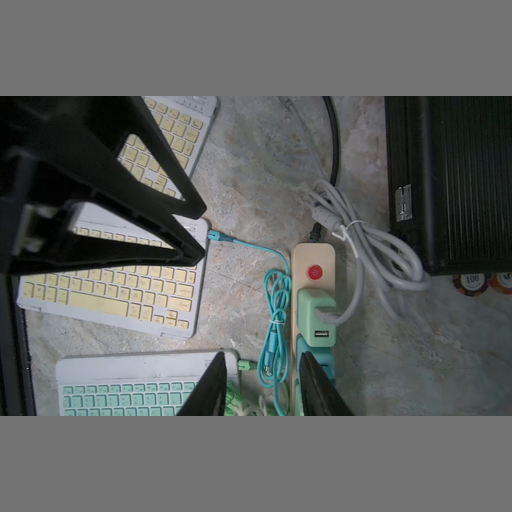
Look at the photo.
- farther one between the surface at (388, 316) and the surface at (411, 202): the surface at (388, 316)
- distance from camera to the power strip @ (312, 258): 21.2 cm
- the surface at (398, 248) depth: 10.6 cm
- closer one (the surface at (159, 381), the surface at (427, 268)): the surface at (427, 268)
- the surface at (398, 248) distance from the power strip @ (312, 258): 10.7 cm
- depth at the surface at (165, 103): 25.1 cm
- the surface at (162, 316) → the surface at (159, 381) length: 7.9 cm
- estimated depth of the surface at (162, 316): 25.0 cm
